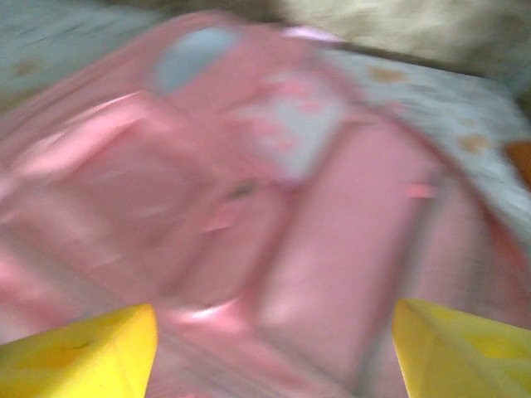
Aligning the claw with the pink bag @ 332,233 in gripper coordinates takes 4.7 cm to the right and 6.1 cm down.
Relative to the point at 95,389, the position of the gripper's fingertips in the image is higher.
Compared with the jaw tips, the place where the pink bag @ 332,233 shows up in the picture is higher.
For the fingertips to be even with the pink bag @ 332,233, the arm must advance 14.5 cm.
